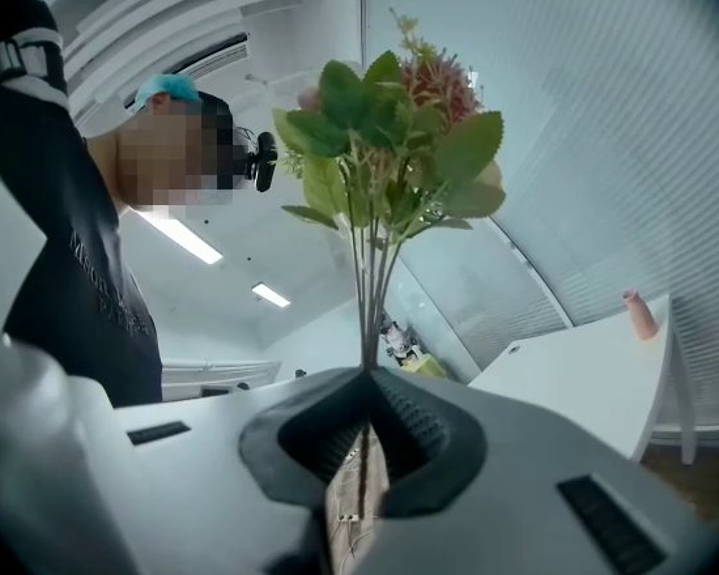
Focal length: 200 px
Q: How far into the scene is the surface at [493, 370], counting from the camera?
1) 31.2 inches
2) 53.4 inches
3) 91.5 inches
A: 1
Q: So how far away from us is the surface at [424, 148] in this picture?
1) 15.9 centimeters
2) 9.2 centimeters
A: 2
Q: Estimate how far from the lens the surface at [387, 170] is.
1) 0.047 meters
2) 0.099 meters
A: 2
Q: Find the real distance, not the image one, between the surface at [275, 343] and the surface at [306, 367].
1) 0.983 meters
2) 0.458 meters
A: 1
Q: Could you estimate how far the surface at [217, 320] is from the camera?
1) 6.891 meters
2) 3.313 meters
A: 2
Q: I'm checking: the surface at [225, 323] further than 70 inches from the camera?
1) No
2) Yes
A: 2
